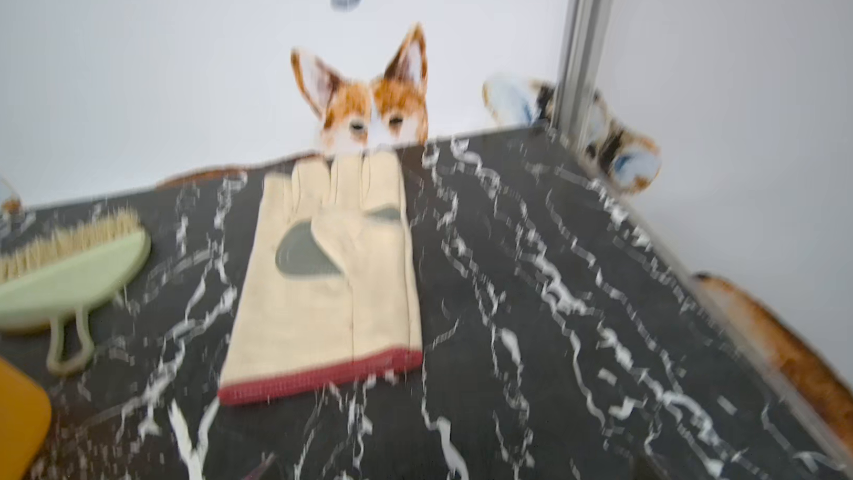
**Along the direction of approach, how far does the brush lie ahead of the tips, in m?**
0.185 m

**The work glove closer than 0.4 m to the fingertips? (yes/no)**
Yes

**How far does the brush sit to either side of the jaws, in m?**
Left: 0.323 m

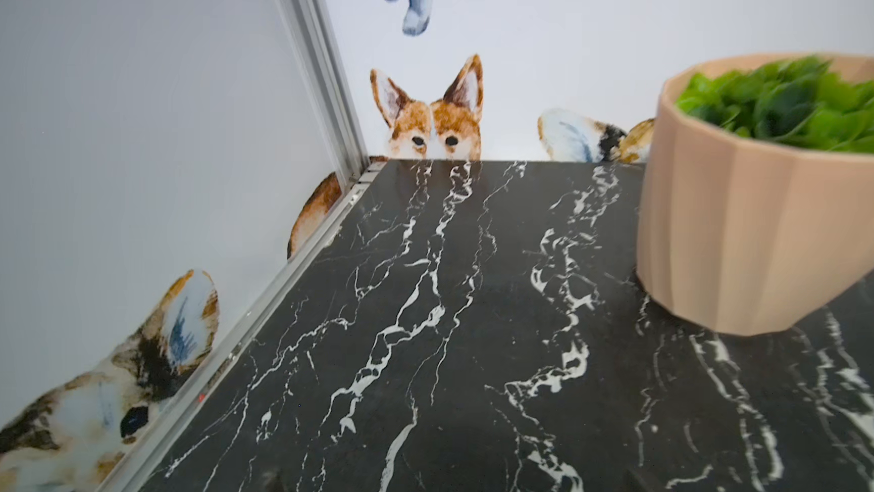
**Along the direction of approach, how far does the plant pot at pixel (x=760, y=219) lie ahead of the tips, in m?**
0.093 m

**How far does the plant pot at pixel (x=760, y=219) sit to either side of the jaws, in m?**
Right: 0.141 m

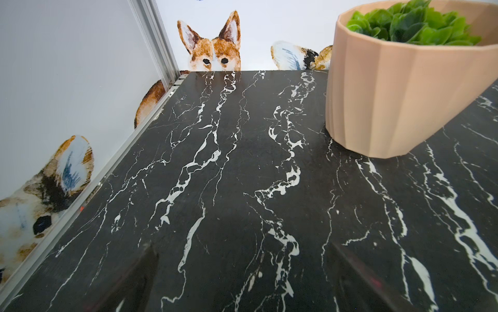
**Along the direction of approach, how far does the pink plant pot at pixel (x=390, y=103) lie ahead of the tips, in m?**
0.090 m

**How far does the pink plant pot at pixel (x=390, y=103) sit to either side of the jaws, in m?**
Right: 0.127 m

